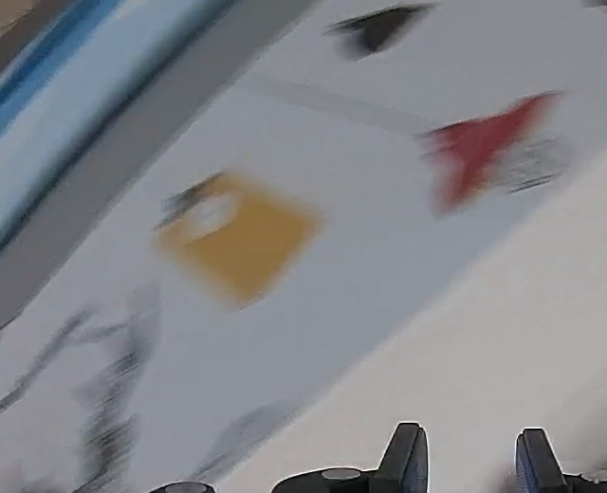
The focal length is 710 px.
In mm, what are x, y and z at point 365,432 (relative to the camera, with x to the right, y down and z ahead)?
(21, 68, 254)

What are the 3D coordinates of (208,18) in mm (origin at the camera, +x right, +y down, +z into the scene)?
(-90, -197, 600)

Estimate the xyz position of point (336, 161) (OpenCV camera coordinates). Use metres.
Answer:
(0.017, -0.044, 0.371)

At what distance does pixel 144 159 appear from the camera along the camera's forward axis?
498mm

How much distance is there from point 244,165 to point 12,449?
214 millimetres

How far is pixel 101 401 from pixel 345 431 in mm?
153

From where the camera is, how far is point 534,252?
0.264m

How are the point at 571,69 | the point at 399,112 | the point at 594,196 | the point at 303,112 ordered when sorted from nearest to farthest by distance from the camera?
the point at 594,196 → the point at 571,69 → the point at 399,112 → the point at 303,112

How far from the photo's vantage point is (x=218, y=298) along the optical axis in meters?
0.352

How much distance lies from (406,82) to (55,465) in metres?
0.279

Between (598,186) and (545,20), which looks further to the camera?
(545,20)

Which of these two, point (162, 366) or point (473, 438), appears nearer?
point (473, 438)

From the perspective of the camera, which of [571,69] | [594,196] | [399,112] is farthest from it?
[399,112]

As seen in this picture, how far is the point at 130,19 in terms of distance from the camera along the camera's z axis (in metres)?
0.633

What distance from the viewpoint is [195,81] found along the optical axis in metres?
0.537

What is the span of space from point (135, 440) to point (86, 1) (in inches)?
27.91

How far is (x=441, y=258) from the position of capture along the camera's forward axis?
0.289 m

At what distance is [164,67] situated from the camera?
58.9 cm

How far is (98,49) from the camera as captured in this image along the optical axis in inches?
24.80

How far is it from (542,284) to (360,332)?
77 mm

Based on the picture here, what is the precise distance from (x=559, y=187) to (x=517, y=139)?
4.0 cm

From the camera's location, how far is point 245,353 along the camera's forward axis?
1.040 feet

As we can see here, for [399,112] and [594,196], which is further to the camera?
[399,112]
